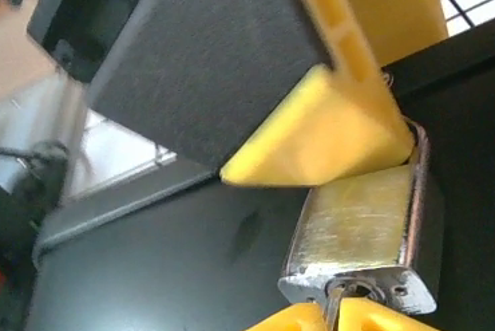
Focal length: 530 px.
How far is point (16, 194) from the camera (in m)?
0.51
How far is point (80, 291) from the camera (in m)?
0.15
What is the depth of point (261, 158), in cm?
10.6
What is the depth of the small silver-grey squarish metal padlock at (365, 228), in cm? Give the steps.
Real size ≈ 3.1 cm
Edge pixels: (291, 240), (441, 216)
Size in the image = √((441 − 291)² + (240 − 216)²) = 152 px
Distance from the camera = focal length × real size ÷ size in the image = 530 × 3.1 ÷ 152 = 10.8 cm
